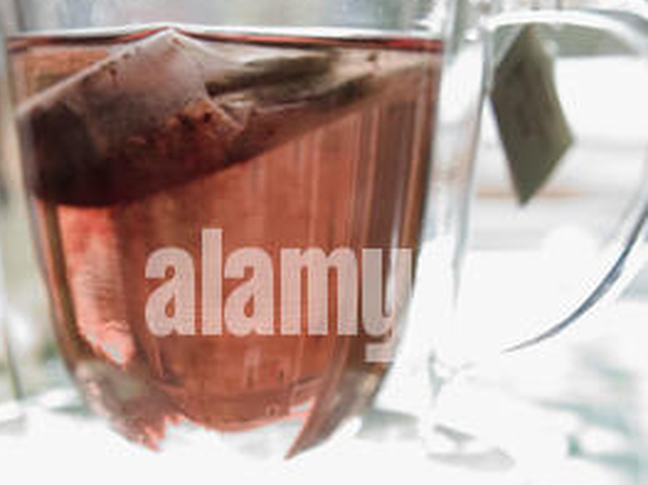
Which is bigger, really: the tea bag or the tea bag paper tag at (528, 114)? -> The tea bag.
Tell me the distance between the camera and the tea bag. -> Approximately 25.9 cm.
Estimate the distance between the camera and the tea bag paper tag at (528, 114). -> Approximately 29.5 cm.
